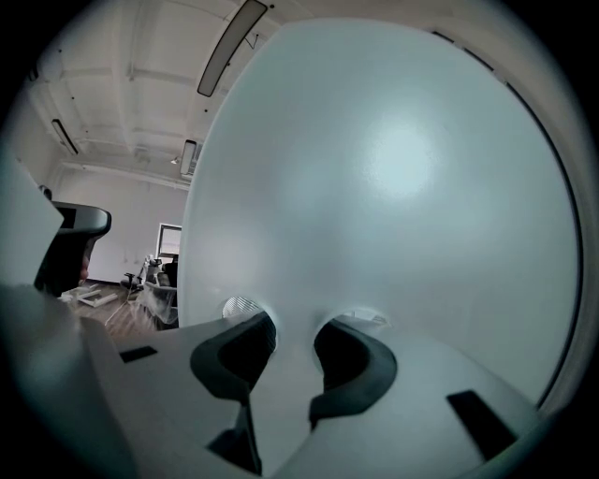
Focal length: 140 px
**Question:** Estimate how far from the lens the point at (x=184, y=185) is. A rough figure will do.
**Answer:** approximately 3.1 meters

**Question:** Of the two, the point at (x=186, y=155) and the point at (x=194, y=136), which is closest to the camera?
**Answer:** the point at (x=186, y=155)

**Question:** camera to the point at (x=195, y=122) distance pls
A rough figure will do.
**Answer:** approximately 2.0 meters

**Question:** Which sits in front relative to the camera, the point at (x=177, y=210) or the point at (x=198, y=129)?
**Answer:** the point at (x=198, y=129)

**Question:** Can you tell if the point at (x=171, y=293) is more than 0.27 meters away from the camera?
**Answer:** yes

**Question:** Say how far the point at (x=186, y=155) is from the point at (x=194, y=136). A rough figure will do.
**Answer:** approximately 1.0 meters

